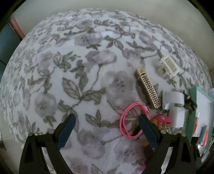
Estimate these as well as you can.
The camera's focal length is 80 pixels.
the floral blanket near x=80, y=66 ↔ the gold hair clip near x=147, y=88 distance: 0.136 m
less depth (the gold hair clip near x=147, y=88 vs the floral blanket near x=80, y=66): the gold hair clip
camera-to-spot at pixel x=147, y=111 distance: 0.125 m
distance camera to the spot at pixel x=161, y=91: 0.148 m
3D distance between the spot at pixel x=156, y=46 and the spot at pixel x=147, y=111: 0.187 m
